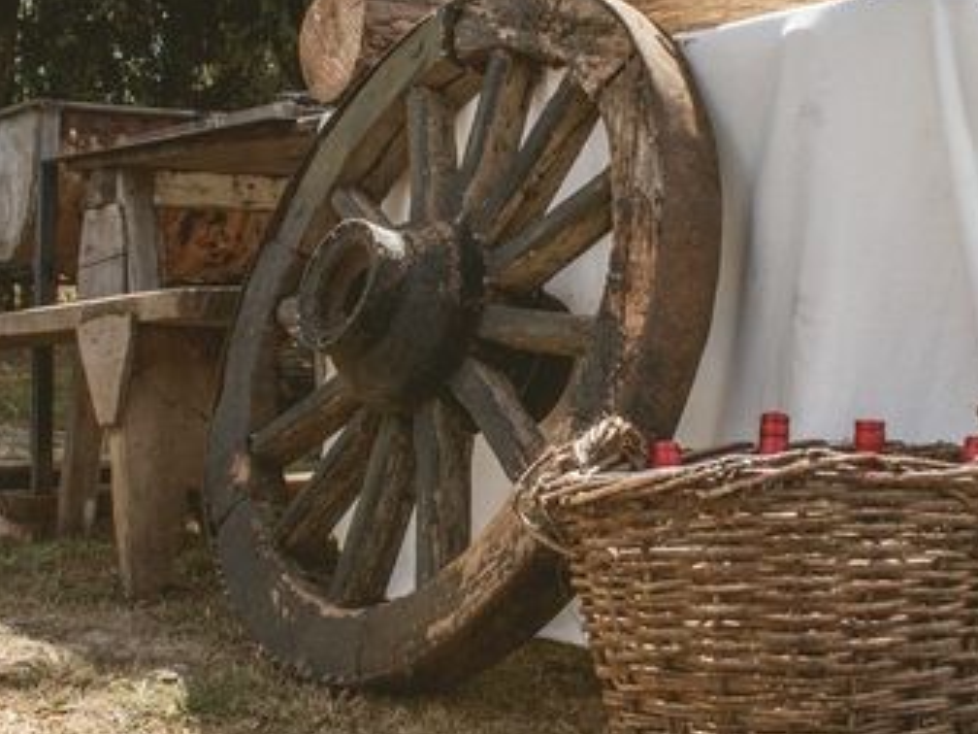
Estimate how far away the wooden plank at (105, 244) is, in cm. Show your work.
Opposite edges: (101, 205), (103, 297)
True size ≈ 27.7 cm
Size in pixels = √((103 − 101)² + (297 − 205)²) = 92 px
Focal length ≈ 1820 px
Distance from the camera = focal length × true size ÷ size in pixels = 1820 × 27.7 ÷ 92 = 548.0 cm
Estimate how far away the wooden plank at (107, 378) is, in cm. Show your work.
Opposite edges: (105, 315), (105, 428)
True size ≈ 22.9 cm
Size in pixels = 428 − 315 = 113 px
Distance from the camera = focal length × true size ÷ size in pixels = 1820 × 22.9 ÷ 113 = 368.8 cm
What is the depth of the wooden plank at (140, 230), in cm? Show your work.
Opposite edges: (135, 168), (146, 291)
True size ≈ 35.8 cm
Size in pixels = √((146 − 135)² + (291 − 168)²) = 123 px
Distance from the camera = focal length × true size ÷ size in pixels = 1820 × 35.8 ÷ 123 = 529.7 cm
